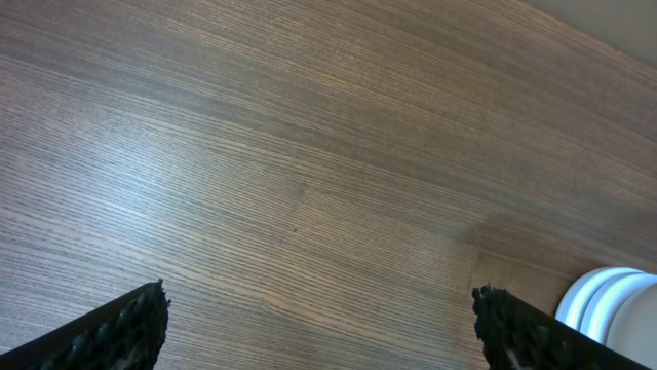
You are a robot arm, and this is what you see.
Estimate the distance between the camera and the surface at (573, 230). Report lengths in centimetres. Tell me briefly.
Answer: Maybe 32.0 centimeters.
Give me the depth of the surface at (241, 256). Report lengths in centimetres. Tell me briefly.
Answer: Approximately 24.9 centimeters.
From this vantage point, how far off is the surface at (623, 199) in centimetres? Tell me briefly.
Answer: Roughly 34.1 centimeters from the viewpoint.
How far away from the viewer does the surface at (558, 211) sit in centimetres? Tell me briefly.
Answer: The surface at (558, 211) sits about 32.0 centimeters away.
